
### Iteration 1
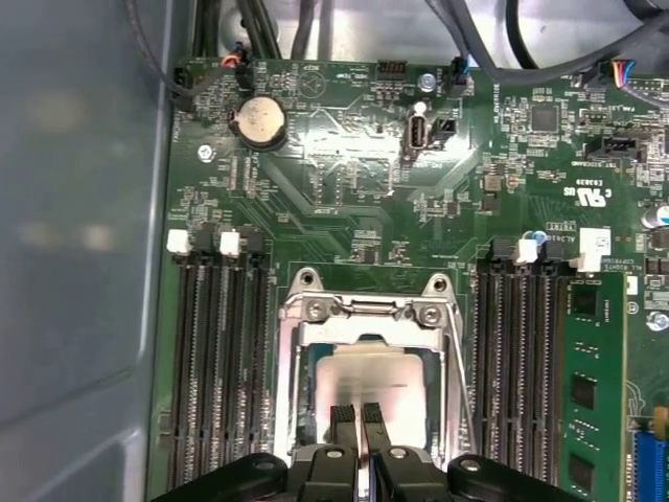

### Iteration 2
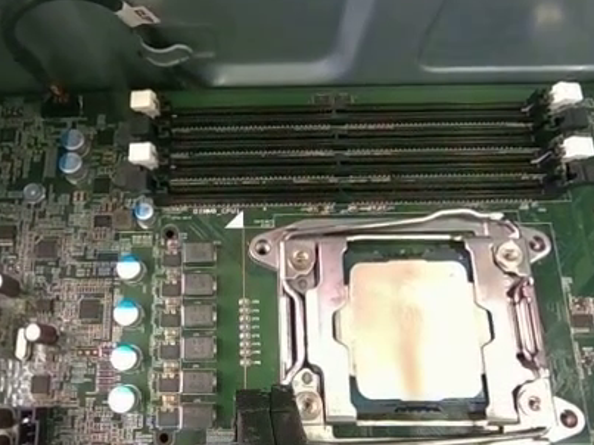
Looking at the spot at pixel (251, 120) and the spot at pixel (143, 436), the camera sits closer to the spot at pixel (143, 436).
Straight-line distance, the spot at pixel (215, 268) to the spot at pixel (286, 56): eighty millimetres.
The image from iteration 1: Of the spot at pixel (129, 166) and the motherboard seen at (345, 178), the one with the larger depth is the motherboard seen at (345, 178).
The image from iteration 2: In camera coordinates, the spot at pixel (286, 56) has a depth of two hundred ten millimetres.
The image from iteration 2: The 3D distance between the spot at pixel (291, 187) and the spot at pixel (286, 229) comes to fifteen millimetres.
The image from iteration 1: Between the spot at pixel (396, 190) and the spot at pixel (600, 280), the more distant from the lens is the spot at pixel (396, 190).
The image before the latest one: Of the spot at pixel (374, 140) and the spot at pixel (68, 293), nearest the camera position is the spot at pixel (68, 293).
